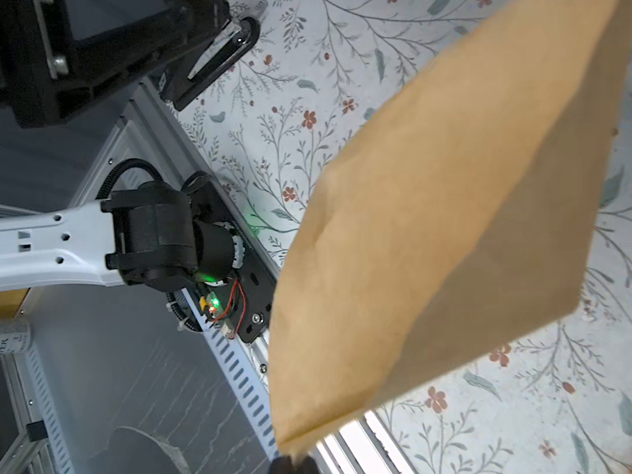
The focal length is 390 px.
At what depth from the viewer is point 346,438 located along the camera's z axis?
365 millimetres

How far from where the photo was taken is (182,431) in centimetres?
46.4

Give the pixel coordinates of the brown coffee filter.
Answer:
(453,204)

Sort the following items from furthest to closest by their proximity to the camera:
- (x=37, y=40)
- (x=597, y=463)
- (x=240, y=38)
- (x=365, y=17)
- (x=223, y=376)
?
(x=240, y=38), (x=223, y=376), (x=365, y=17), (x=597, y=463), (x=37, y=40)

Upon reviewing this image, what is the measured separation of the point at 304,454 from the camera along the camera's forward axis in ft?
0.296

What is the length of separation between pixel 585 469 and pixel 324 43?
0.419m

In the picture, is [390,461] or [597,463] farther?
[390,461]

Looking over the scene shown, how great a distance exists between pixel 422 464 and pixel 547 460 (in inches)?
3.68

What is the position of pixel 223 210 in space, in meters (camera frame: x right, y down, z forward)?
(-0.114, -0.029, 0.471)

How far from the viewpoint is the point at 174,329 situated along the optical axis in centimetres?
49.4

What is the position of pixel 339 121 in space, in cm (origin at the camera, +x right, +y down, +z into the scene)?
(2.3, -11.0, 41.2)

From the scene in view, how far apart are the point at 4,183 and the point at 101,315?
0.767 feet

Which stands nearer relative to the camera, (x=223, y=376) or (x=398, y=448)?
(x=398, y=448)

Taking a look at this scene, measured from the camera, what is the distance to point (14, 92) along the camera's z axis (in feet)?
0.435

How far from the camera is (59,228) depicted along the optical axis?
1.037 feet

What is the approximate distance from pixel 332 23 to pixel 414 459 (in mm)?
409

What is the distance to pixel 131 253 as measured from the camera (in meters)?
0.324

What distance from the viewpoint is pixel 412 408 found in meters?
0.340
